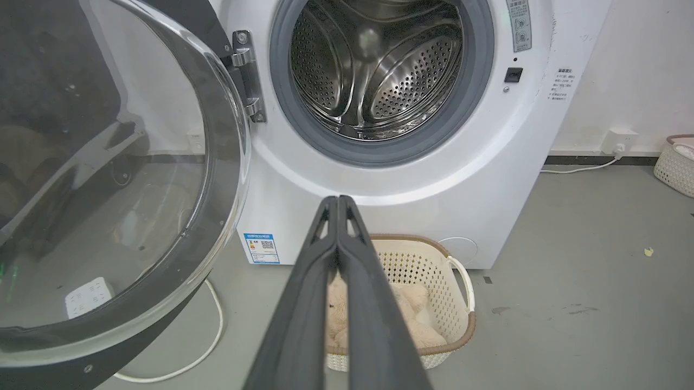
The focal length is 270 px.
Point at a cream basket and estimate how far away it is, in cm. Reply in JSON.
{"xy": [415, 259], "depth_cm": 59.0}
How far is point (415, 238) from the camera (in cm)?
57.3
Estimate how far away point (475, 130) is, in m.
0.449
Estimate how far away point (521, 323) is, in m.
0.566
